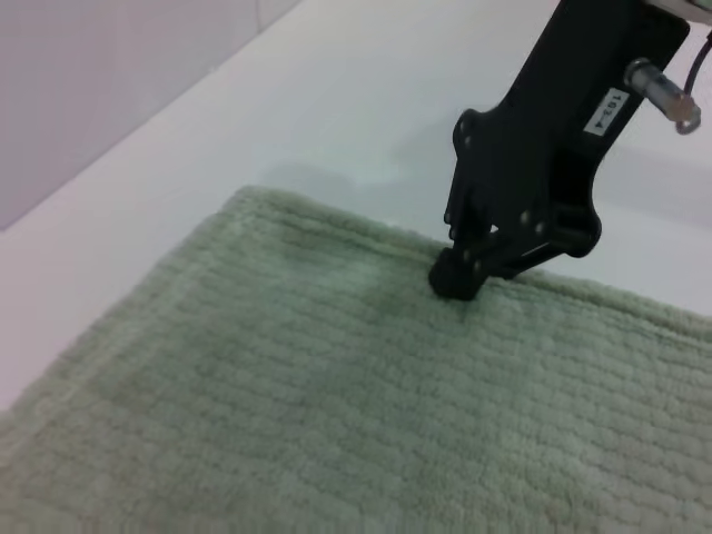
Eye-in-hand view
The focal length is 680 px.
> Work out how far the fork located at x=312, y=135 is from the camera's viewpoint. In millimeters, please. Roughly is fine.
fork not found
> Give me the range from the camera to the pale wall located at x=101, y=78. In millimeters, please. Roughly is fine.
379
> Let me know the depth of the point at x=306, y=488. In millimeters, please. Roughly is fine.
237
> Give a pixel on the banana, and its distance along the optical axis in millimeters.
not visible
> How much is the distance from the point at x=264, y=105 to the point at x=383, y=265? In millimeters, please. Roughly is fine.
175
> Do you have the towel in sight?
yes
